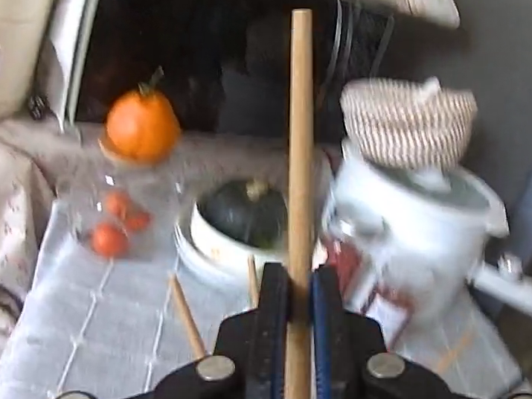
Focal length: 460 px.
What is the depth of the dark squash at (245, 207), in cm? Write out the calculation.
True size: about 7.7 cm
Edge pixels: (233, 239), (257, 179)
Apparent size = sqrt((257 - 233)^2 + (239 - 179)^2) = 65 px
Depth = focal length * true size / apparent size = 460 * 7.7 / 65 = 54.5 cm
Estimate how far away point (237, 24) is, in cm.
57.1
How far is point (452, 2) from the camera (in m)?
0.661
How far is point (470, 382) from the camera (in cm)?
48.5
